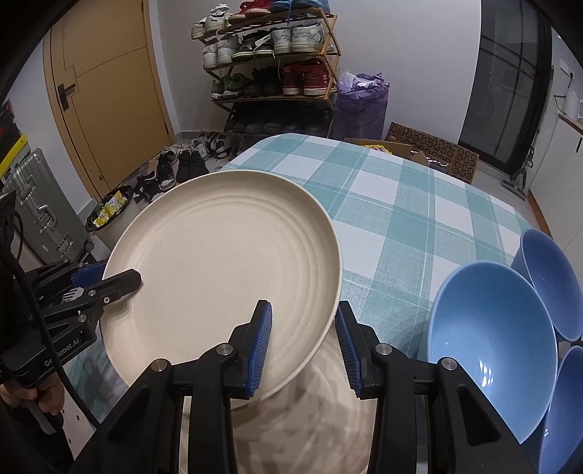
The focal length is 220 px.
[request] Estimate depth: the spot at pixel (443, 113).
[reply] I'd say 76.5 cm.
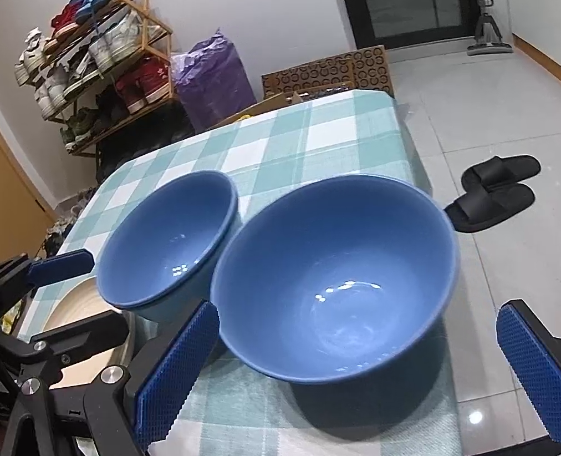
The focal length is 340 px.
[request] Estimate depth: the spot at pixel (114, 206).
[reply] I'd say 64.8 cm.
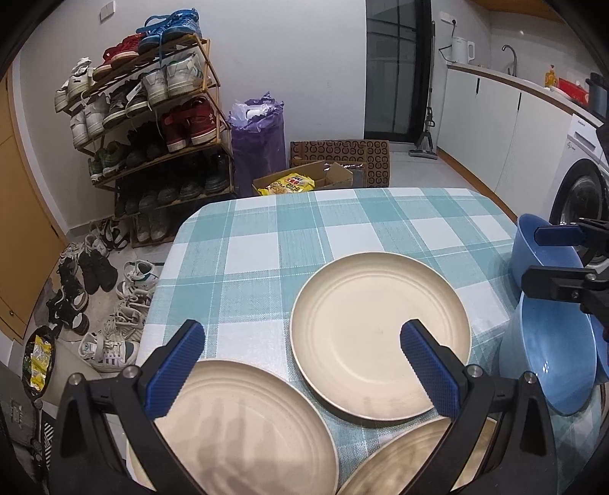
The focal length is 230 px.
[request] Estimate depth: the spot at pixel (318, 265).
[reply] I'd say 31.0 cm.
